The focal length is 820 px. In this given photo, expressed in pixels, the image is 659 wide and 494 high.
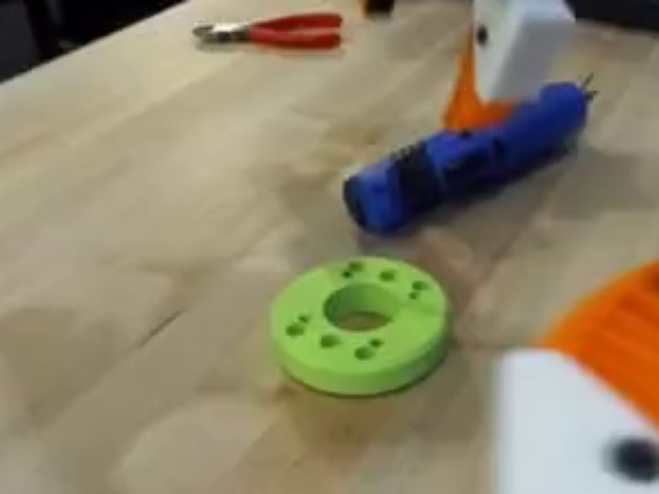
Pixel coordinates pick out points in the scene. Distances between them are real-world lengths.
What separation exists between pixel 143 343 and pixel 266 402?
80 millimetres

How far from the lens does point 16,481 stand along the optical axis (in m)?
0.37

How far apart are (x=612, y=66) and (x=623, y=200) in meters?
0.22

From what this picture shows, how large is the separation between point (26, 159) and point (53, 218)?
0.08 metres

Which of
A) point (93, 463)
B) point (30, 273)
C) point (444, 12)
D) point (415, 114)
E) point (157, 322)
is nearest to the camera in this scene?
point (93, 463)

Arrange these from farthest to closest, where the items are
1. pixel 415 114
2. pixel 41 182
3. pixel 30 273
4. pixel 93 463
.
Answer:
pixel 415 114
pixel 41 182
pixel 30 273
pixel 93 463

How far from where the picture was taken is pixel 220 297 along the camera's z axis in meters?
0.47

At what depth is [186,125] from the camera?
63.8 centimetres

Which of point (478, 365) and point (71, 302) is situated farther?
point (71, 302)

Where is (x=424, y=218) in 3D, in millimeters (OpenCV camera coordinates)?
(60, -18, 514)

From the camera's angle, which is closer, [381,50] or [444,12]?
[381,50]

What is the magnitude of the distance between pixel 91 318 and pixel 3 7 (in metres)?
3.50

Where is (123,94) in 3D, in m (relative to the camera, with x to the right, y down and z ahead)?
(-0.158, -0.120, 0.689)

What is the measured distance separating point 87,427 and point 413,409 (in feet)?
0.48

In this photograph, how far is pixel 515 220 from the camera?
50.4 centimetres

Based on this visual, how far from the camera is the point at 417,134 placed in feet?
1.99

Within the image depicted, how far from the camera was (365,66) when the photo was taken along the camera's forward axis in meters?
0.71

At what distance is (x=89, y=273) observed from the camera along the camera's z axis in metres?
0.49

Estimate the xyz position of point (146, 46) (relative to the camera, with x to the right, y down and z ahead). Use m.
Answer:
(-0.158, -0.177, 0.774)

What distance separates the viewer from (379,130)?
0.62m

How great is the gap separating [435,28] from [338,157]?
26.5 cm

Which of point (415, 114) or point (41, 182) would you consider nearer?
point (41, 182)

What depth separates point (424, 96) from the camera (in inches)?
26.04
